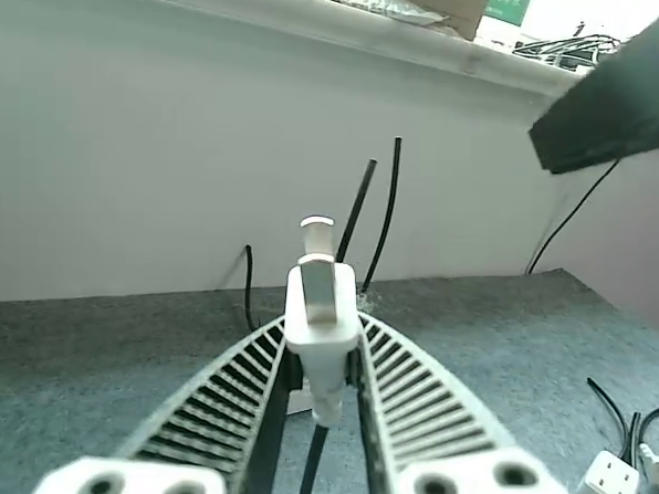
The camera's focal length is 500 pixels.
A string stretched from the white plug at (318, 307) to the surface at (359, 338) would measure 0.013 metres.
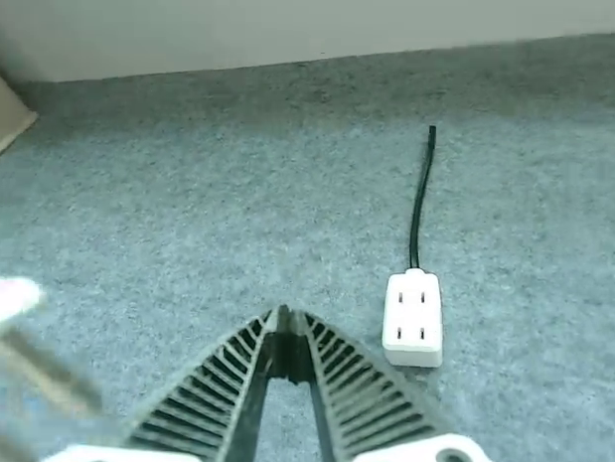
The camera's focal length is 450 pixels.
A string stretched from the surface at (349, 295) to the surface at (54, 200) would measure 0.295 metres.
